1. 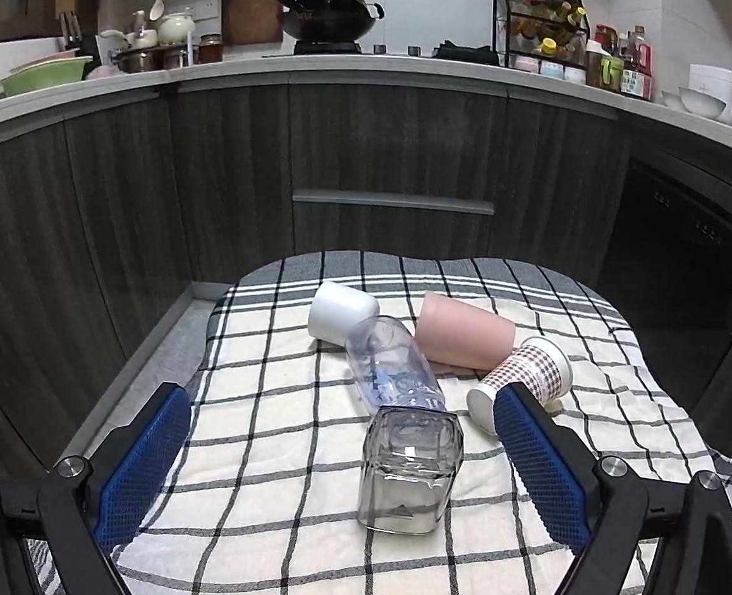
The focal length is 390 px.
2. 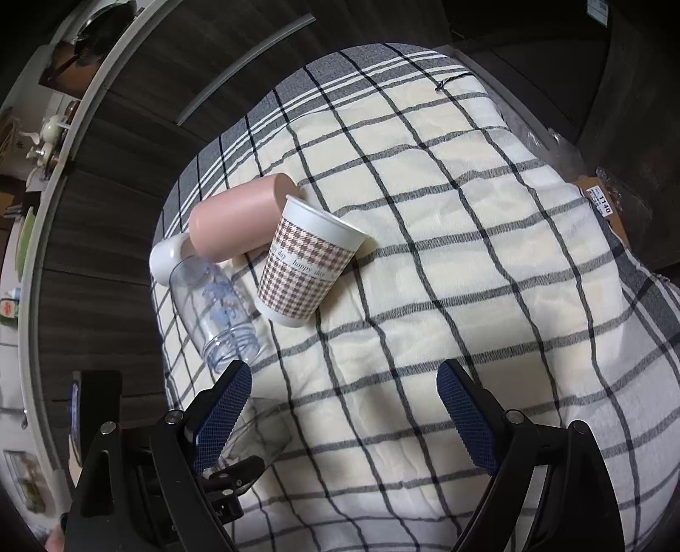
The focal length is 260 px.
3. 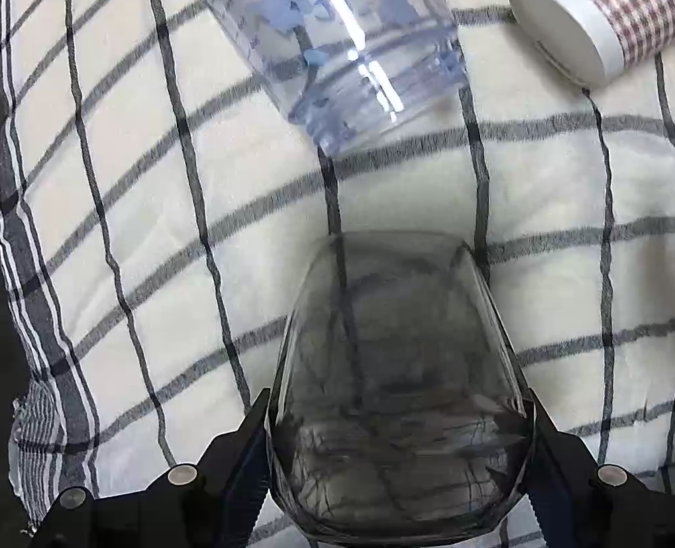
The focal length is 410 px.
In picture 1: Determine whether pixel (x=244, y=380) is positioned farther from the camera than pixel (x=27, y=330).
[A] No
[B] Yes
[A]
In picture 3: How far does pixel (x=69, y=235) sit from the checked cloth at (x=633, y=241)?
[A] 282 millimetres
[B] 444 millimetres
[A]
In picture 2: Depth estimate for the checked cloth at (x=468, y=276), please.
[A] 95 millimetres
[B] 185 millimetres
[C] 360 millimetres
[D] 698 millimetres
[B]
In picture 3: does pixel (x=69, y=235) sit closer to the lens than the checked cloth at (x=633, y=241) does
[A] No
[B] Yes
[A]
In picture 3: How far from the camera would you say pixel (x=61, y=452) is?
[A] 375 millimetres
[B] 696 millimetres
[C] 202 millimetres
[C]
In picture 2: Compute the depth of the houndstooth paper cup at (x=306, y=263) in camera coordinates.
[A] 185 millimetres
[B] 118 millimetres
[A]
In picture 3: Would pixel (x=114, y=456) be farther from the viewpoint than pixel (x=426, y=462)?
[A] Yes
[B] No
[A]
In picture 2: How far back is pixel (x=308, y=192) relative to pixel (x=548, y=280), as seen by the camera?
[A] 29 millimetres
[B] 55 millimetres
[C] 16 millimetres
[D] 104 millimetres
[D]
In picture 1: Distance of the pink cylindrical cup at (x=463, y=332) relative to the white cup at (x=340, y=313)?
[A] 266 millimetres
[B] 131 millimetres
[B]
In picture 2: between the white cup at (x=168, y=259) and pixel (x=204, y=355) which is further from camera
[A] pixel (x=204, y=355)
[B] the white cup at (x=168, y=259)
[B]
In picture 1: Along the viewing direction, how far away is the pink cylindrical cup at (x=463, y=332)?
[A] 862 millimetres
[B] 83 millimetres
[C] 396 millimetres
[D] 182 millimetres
[C]
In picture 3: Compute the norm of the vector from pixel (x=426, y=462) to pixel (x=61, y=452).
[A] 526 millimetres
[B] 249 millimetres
[B]
